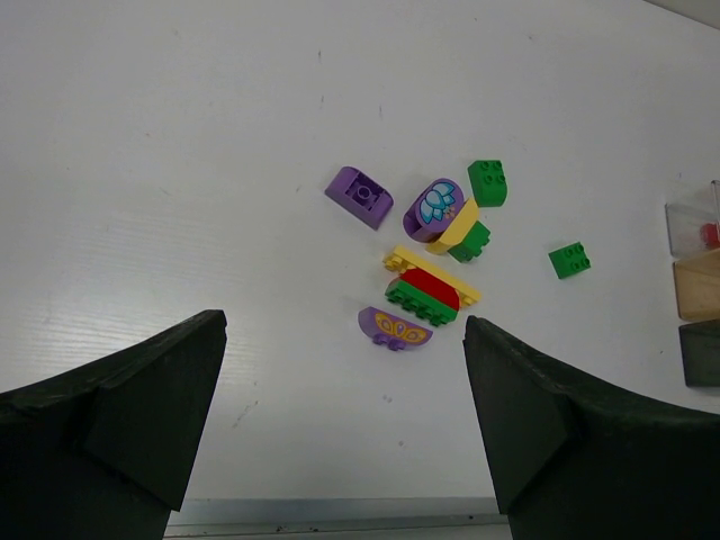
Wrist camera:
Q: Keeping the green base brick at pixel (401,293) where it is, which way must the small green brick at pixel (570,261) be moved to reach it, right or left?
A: left
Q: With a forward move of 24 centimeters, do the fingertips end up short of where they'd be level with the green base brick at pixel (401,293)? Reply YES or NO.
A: NO.
